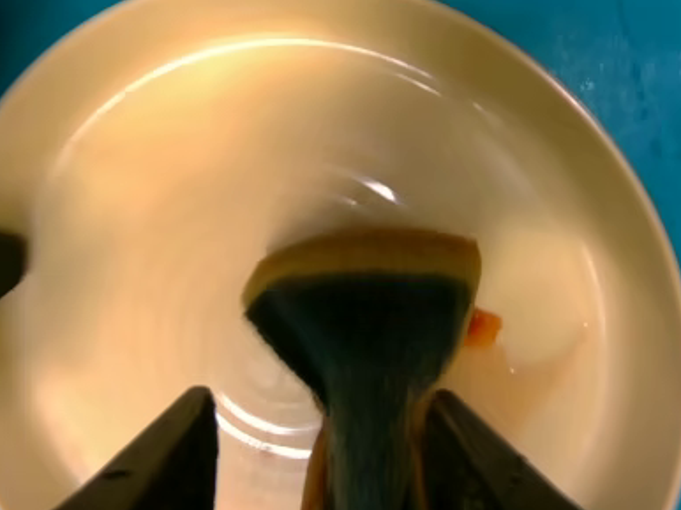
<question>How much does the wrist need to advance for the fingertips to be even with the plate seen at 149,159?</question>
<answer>7.2 cm from the fingertips.</answer>
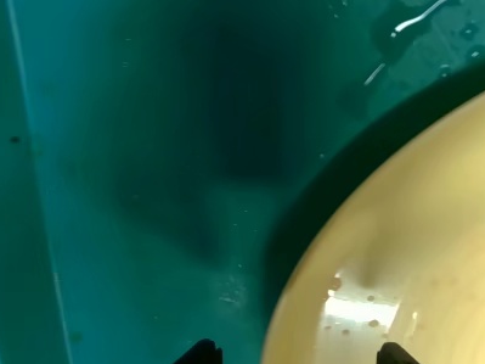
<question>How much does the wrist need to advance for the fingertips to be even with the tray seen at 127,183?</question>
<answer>3.0 cm from the fingertips.</answer>
